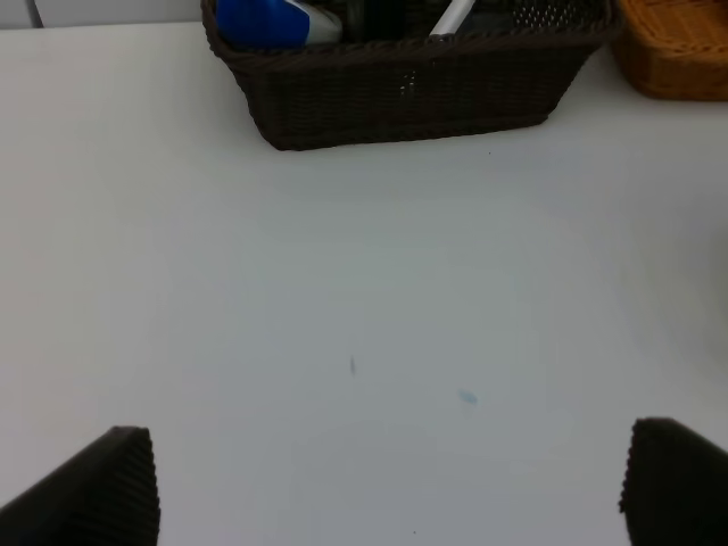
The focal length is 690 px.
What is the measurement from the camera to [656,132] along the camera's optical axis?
1.863 feet

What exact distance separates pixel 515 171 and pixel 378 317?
177 mm

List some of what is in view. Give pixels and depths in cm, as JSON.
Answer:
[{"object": "dark basket", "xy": [410, 91], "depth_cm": 50.1}, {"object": "tan basket", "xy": [678, 50], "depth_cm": 54.6}]

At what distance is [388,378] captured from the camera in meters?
0.416

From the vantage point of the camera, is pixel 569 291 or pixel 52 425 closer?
pixel 52 425

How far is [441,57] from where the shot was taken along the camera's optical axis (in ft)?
1.563

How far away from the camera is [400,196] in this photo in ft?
1.679

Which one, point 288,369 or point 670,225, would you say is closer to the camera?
point 288,369

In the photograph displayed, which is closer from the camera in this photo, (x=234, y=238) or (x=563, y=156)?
(x=234, y=238)

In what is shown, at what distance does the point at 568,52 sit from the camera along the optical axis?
19.57 inches

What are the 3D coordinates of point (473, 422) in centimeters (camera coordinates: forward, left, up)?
(40.1, -6.4, -8.8)

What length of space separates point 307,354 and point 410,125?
0.208 m

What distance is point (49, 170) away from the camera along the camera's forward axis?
50.8cm

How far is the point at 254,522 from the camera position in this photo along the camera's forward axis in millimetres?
360

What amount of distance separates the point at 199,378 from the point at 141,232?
12.5cm

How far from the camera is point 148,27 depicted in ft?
2.015

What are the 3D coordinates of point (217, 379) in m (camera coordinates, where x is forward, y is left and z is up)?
(0.411, 0.086, -0.065)

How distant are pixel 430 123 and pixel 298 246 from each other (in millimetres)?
149
